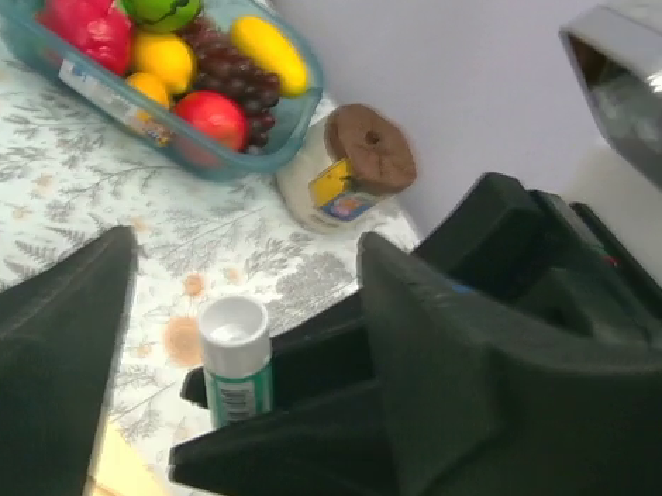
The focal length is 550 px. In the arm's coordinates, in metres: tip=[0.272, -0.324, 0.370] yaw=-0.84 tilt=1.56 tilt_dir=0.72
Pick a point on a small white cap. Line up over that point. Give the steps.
Small white cap: at (234, 323)
Spot straight below the gripper: (10, 469)
Error right in the image: about 0.002 m
Error up in the image: about -0.019 m (measured in the arm's xy plane; from this camera angle, the point appears above the landing spot)
Image right, in the arm's axes = (cos(yaw), sin(yaw)) = (cos(-0.84), sin(-0.84)) = (0.667, -0.745)
Image up, in the arm's axes = (-sin(yaw), cos(yaw)) = (0.745, 0.667)
Move = error right * image right + error up * image up = 0.002 * (0.667, -0.745) + (-0.019) * (0.745, 0.667) = (-0.013, -0.014) m
Target = tip + move = (0.272, -0.324) + (-0.013, -0.014) = (0.259, -0.338) m
Distance to move = sqrt((-0.013)^2 + (-0.014)^2) = 0.019 m
Lined up before moving (within 0.02 m)? 0.019 < 0.02, so yes
